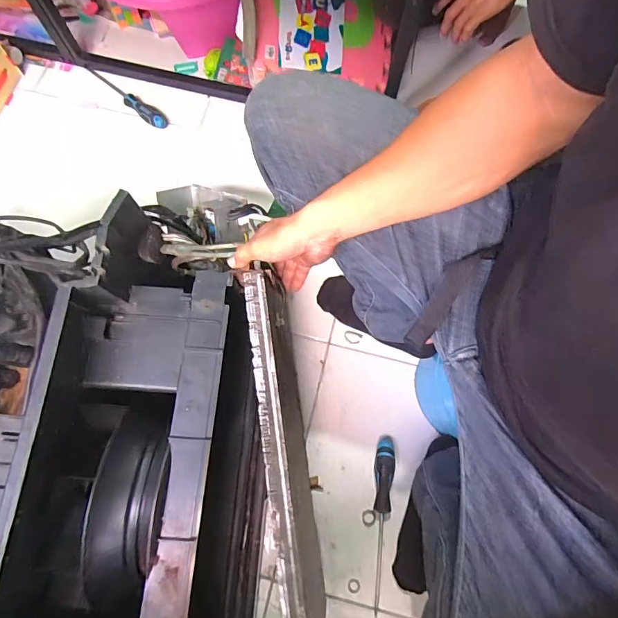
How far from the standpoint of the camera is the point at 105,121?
914 mm

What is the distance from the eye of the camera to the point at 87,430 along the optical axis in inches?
20.65

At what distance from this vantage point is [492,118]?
0.322m

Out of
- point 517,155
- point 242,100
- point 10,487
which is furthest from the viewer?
point 242,100

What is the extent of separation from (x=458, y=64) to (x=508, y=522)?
3.133 ft

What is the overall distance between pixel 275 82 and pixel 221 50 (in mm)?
614

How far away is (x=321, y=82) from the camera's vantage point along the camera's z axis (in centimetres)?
45.4

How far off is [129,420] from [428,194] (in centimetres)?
43.3

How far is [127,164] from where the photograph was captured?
902mm

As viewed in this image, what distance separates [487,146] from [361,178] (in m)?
0.117

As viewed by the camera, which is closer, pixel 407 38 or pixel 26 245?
pixel 26 245

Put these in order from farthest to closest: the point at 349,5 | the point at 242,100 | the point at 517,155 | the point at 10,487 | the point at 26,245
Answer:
1. the point at 242,100
2. the point at 349,5
3. the point at 26,245
4. the point at 10,487
5. the point at 517,155

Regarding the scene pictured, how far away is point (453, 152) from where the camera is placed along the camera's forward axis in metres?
0.347

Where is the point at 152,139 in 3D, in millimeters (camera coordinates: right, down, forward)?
(-355, -386, 907)

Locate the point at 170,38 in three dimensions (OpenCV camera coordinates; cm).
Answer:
(-33.3, -65.5, 95.5)

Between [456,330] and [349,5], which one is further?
[349,5]

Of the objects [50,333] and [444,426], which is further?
[444,426]

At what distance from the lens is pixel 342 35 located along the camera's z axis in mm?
799

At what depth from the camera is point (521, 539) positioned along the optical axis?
1.241 feet

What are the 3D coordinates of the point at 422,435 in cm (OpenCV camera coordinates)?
(20.5, 22.6, 74.8)

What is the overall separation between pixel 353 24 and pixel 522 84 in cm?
63.7

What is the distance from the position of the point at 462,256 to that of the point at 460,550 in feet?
1.004

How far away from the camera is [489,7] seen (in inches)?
23.49
